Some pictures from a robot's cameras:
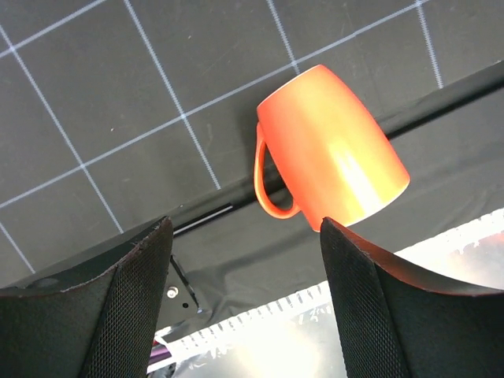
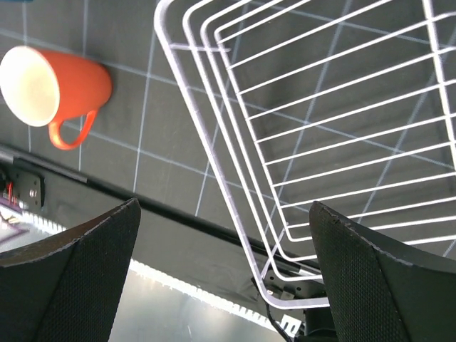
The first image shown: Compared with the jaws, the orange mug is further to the right in the image.
